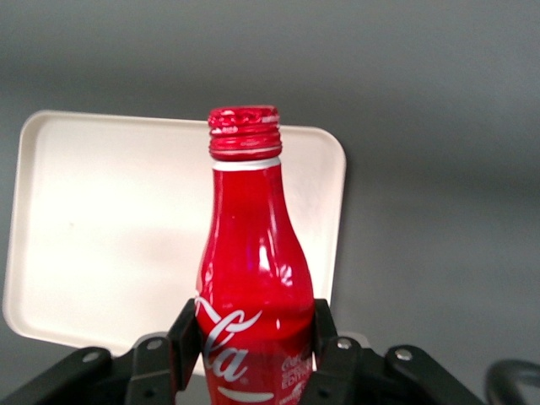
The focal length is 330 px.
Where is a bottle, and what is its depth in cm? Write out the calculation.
Position in the image: (254, 299)
Endpoints: (203, 255), (304, 255)
Size in the image = 304 - 203 = 101 px
True size ≈ 3.9 cm
Distance = focal length * true size / size in the image = 330 * 3.9 / 101 = 12.7 cm
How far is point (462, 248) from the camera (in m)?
0.315
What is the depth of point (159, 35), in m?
0.371
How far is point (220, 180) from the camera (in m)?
0.116
